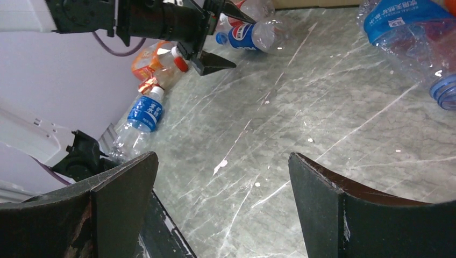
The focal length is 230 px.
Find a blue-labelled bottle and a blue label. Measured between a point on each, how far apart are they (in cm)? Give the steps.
Blue-labelled bottle: at (130, 147), depth ≈ 56.3 cm
Blue label: at (146, 111), depth ≈ 55.9 cm
Difference in the image plane ≈ 9.6 cm
Depth difference = 56.3 - 55.9 = 0.4 cm
Straight-line distance = √(difference in the image plane² + depth difference²) = √(9.6² + 0.4²) = 9.6 cm
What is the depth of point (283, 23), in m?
0.464
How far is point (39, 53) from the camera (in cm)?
60.4
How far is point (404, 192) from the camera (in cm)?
22.5
